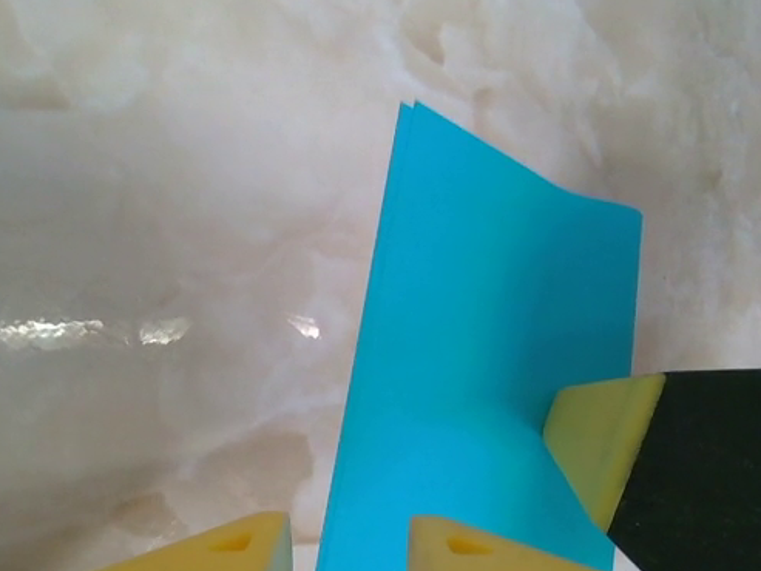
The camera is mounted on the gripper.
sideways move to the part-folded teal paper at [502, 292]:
right 4 cm
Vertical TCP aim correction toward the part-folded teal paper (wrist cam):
up
